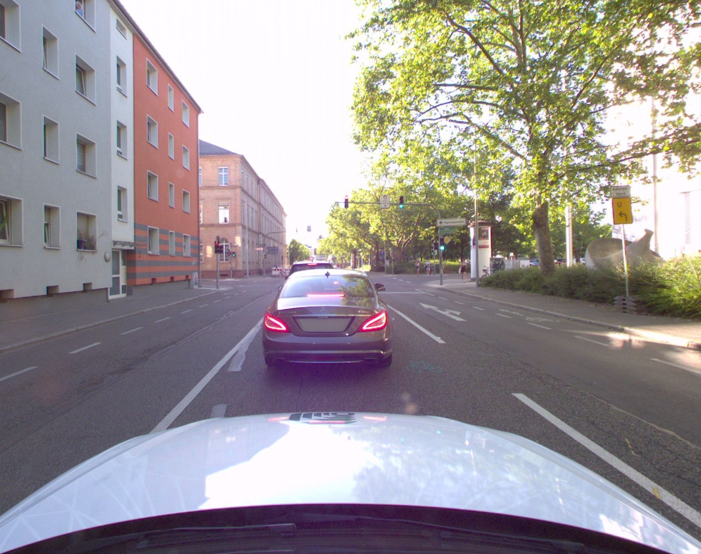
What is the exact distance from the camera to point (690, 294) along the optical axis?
10184 mm

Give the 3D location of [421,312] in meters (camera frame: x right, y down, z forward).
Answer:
(2.11, 1.04, 12.54)

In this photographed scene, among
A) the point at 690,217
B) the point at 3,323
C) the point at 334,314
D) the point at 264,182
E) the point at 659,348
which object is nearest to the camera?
the point at 334,314

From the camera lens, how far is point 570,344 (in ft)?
25.5

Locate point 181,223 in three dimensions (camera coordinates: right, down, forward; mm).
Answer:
(-10359, -3255, 23458)

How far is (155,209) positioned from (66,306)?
26.9 feet

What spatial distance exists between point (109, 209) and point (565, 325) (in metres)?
16.1

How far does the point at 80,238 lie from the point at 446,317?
41.5 feet

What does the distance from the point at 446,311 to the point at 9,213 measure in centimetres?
1318

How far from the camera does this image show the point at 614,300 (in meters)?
12.8

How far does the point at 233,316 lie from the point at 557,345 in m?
8.43

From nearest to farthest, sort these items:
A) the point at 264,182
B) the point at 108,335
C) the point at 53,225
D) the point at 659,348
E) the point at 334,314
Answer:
the point at 334,314, the point at 659,348, the point at 108,335, the point at 53,225, the point at 264,182

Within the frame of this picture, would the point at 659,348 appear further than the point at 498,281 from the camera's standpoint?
No

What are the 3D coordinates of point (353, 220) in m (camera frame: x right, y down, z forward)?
(0.16, -9.32, 65.75)

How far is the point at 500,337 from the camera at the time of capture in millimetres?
8425

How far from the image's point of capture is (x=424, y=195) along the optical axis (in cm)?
4596

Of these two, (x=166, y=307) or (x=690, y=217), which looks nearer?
(x=166, y=307)

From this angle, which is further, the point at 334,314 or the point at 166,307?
the point at 166,307

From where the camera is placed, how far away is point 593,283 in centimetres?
1367

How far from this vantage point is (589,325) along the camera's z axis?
10408 millimetres

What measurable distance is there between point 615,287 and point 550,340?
5.97m

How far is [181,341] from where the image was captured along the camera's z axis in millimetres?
8120

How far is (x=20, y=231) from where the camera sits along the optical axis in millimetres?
10575
